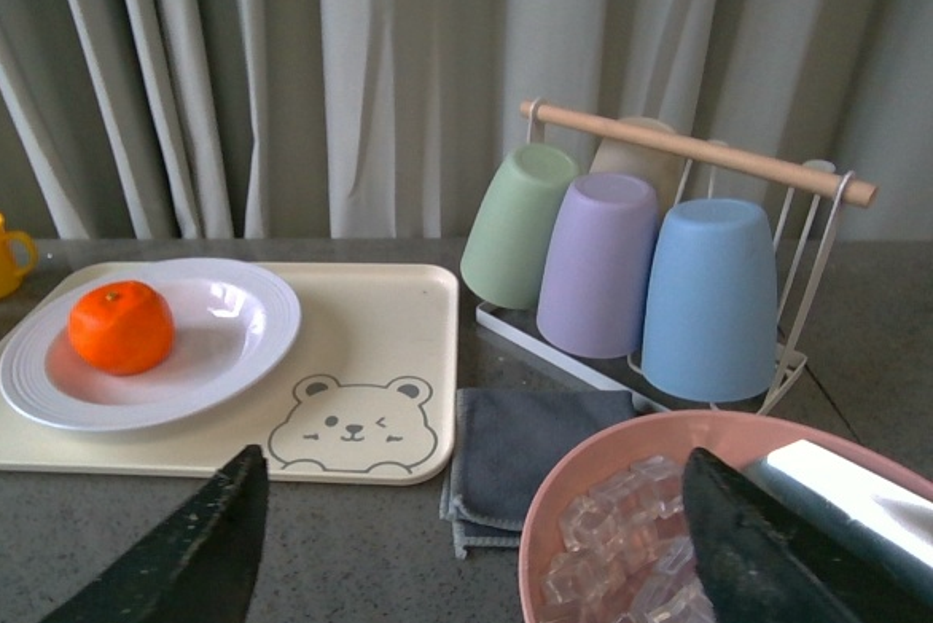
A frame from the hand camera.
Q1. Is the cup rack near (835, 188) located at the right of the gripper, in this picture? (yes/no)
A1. yes

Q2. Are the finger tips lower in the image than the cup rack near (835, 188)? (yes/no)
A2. Yes.

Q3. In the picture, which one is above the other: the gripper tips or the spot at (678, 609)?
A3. In the picture, the gripper tips are above the spot at (678, 609).

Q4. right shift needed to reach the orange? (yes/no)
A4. no

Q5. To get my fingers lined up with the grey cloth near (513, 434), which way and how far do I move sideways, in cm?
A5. To line the gripper up with the grey cloth, it needs to move 5.0 cm right.

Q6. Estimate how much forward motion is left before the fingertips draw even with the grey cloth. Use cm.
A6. To be level with the grey cloth, the gripper must still advance 25.0 cm.

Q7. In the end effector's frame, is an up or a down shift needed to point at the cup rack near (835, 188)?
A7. In the gripper's frame, the vertical direction toward the cup rack near (835, 188) is down.

